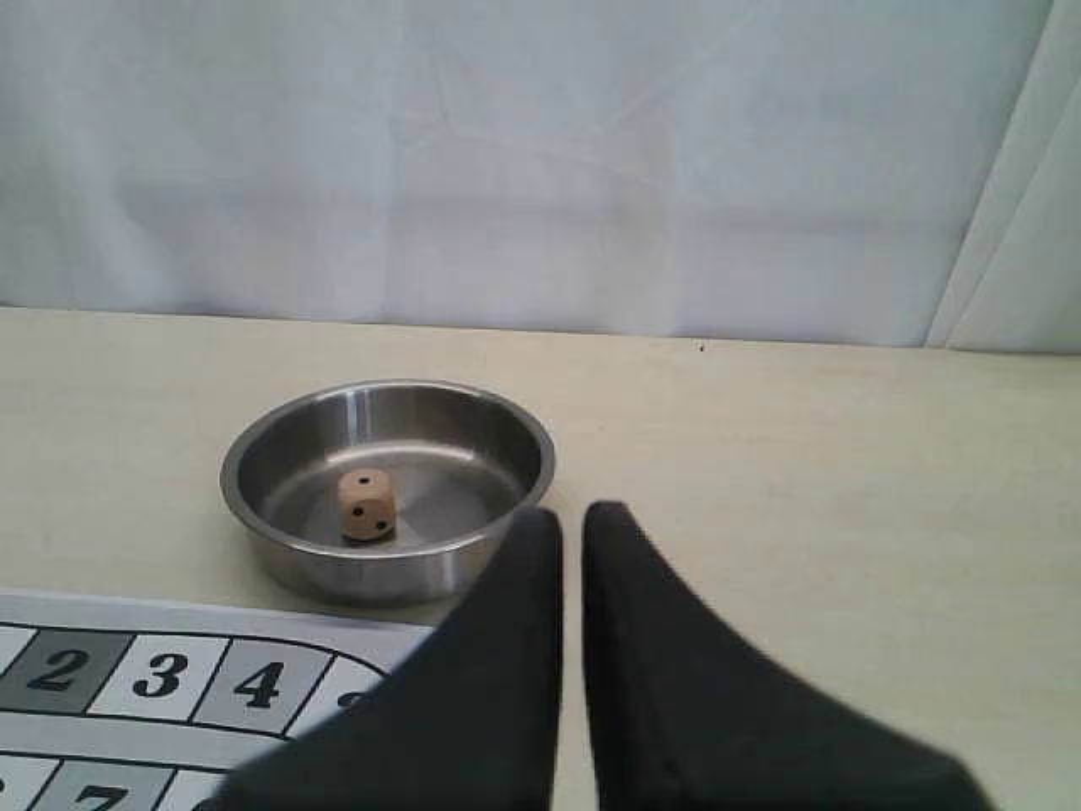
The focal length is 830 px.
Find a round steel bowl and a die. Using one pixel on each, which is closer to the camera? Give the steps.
Round steel bowl: at (467, 457), depth ≈ 53.0 cm
Die: at (365, 489), depth ≈ 44.9 cm
Comparison: 44.9 < 53.0
Answer: die
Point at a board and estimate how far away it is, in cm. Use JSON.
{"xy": [132, 700], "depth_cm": 36.4}
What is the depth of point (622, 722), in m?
0.073
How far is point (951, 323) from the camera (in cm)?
71.5
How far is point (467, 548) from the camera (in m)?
0.393
